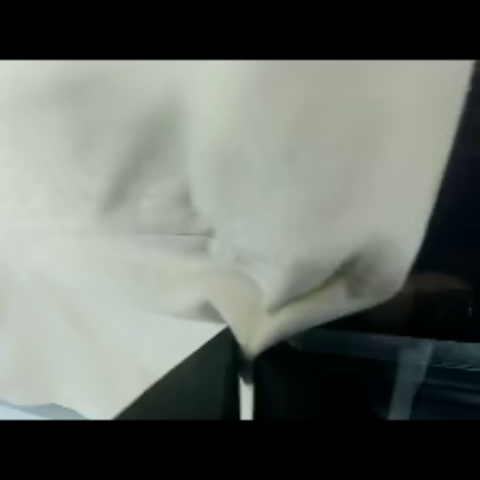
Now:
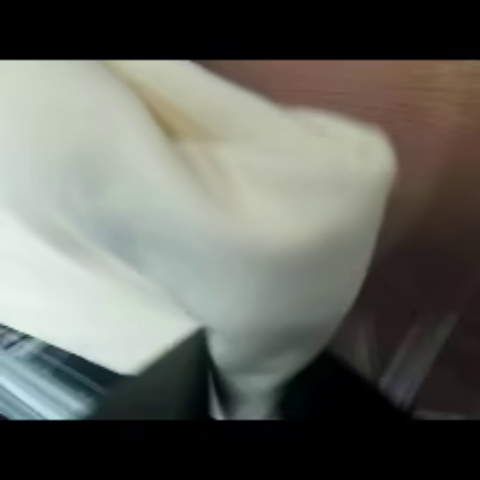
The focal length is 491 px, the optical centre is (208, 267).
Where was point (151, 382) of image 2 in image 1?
on the gripper
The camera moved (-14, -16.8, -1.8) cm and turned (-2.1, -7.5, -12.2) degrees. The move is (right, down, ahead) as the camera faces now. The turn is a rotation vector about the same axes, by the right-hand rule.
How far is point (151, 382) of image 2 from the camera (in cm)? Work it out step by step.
Match in image 1: it moves with the camera, so can't triangulate
Depth: about 11.6 cm
